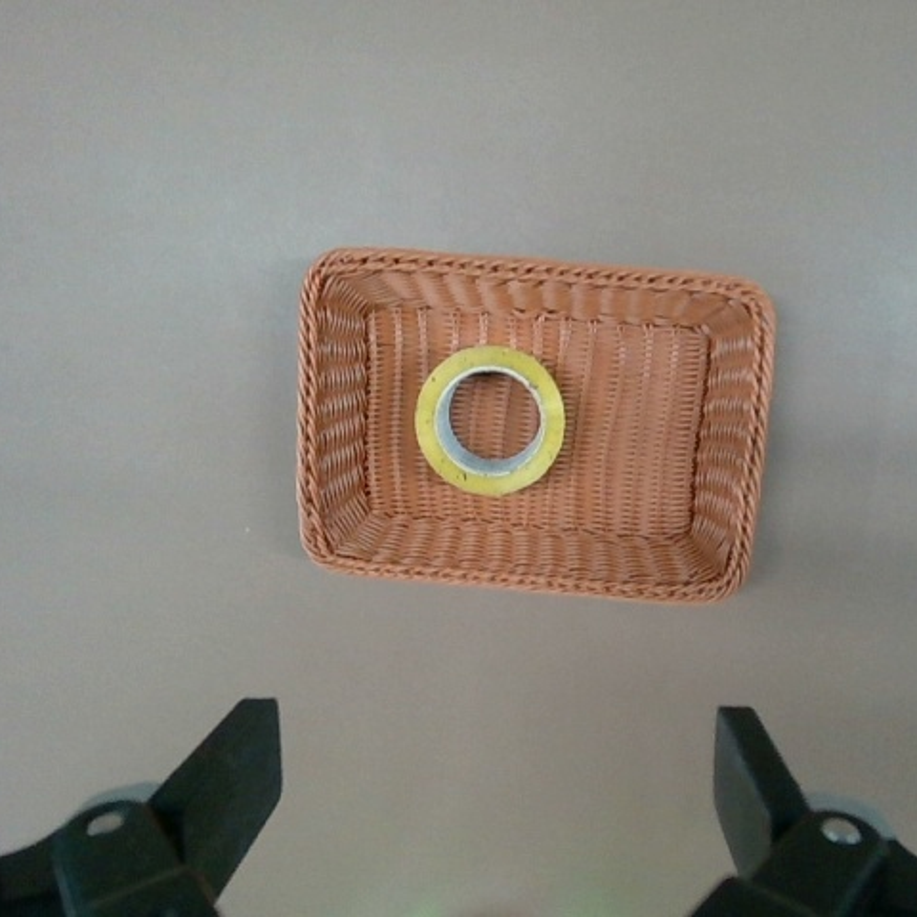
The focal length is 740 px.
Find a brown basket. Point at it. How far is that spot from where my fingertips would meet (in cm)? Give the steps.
Where the fingertips would meet: pixel (500, 746), depth: about 16.4 cm
Brown basket: pixel (658, 358), depth: about 59.6 cm
Forward = object depth - fingertip depth = 59.6 - 16.4 = 43.2 cm
Right of the fingertips: about 10.0 cm
Down from the fingertips: about -14.9 cm
Straight-line distance = sqrt(forward^2 + right^2 + down^2) = sqrt(43.2^2 + 10.0^2 + (-14.9)^2) = 46.8 cm
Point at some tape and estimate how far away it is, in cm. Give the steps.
Location: (478, 476)
Edge pixels: (415, 420), (564, 420)
Apparent size = 564 - 415 = 149 px
Actual size: about 11.3 cm
Distance from the camera = focal length * actual size / apparent size = 740 * 11.3 / 149 = 56.1 cm
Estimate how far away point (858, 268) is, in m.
0.58
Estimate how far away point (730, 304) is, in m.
0.54
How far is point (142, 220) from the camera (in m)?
0.59
